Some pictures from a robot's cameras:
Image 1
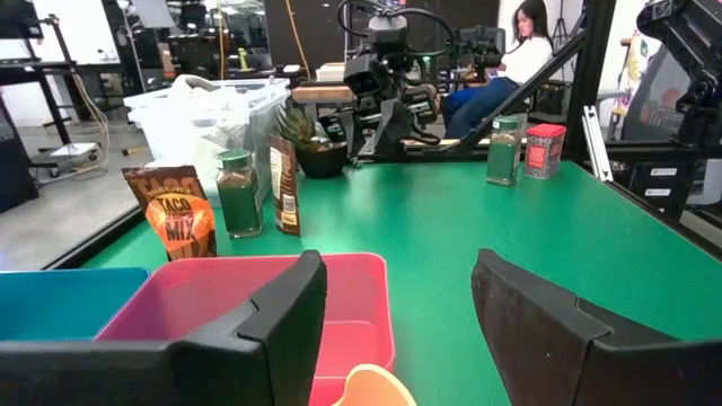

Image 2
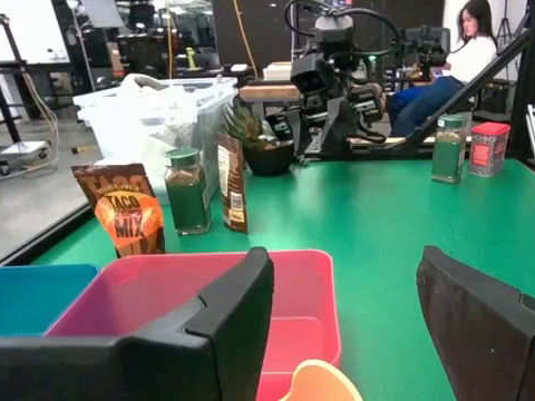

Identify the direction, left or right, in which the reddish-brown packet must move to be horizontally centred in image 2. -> right
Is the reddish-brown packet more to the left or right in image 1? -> left
